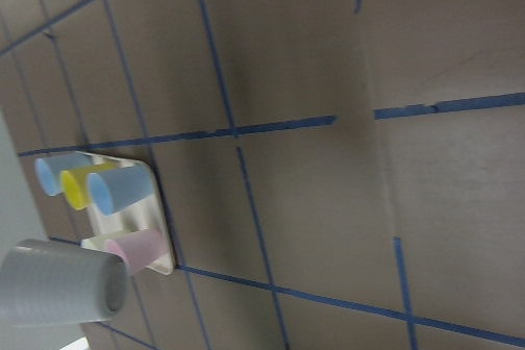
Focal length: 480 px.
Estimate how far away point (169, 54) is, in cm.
68.9
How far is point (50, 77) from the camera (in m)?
0.974
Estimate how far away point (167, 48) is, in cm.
68.7
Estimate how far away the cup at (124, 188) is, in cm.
81.3
